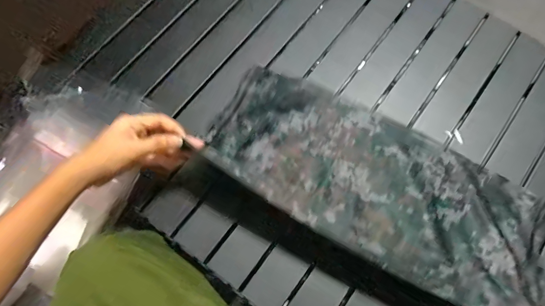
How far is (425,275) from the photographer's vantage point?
0.367 m

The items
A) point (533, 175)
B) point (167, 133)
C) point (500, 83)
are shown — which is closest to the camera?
point (167, 133)

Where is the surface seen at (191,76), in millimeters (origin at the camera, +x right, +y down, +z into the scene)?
(-132, -125, 580)

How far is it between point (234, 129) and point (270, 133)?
0.051 metres

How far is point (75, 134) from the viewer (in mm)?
555

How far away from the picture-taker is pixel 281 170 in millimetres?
447

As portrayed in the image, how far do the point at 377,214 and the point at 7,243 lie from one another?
0.391 metres

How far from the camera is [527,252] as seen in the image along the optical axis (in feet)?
1.363

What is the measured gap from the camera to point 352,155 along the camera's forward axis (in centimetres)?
45.9

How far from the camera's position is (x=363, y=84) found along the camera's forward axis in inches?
21.29

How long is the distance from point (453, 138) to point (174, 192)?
1.357 feet

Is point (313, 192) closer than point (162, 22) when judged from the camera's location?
Yes

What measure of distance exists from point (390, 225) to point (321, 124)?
16.0cm

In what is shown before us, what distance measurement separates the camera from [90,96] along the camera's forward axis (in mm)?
551

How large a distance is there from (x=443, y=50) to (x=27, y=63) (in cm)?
63.6

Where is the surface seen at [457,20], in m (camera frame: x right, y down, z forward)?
(0.307, -0.219, 0.572)

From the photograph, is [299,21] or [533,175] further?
[299,21]

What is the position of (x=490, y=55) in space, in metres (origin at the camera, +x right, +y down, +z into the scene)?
(0.350, -0.155, 0.546)

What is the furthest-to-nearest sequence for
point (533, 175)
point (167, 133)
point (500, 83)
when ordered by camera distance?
1. point (500, 83)
2. point (533, 175)
3. point (167, 133)

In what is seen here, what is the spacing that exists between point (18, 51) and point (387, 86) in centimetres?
53.6

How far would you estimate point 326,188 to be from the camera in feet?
1.450

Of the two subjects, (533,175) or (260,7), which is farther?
(260,7)

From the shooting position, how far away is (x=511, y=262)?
39.6 cm
